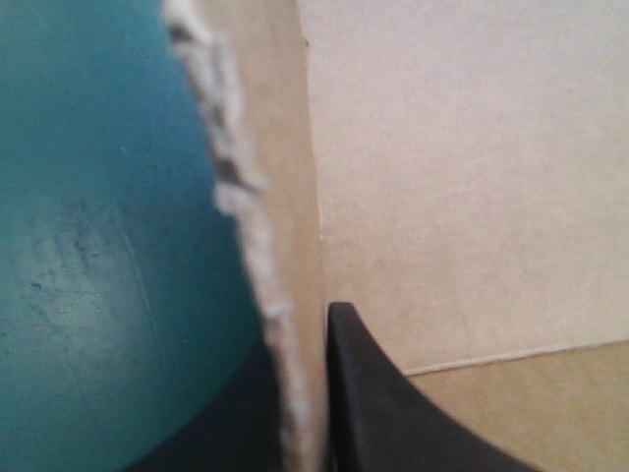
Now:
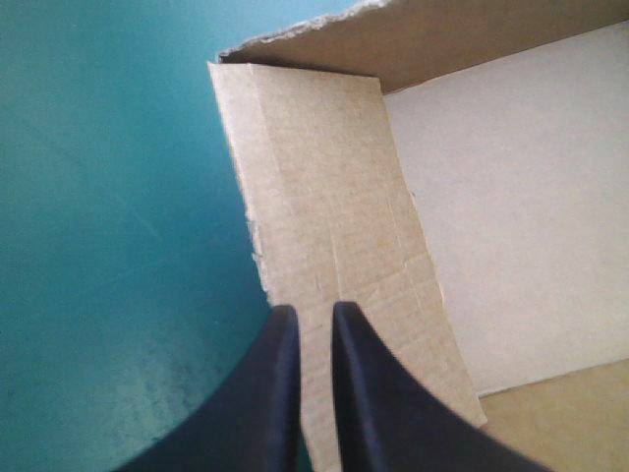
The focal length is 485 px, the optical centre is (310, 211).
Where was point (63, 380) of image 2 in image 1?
out of view
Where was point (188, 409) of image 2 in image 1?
[81, 252]
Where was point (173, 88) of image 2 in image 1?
out of view
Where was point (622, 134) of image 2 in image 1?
out of view
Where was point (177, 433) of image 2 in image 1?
on the gripper
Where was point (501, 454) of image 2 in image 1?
on the gripper
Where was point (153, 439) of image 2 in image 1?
[36, 285]
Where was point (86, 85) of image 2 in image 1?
out of view
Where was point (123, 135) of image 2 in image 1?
out of view
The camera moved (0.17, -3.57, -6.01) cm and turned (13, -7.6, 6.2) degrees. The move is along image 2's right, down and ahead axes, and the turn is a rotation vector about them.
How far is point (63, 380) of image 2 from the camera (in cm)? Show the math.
In image 1: out of view, so can't triangulate
Depth by eye ≈ 30.0 cm
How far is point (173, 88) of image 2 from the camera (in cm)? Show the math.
In image 1: out of view, so can't triangulate
Depth by eye ≈ 30.4 cm
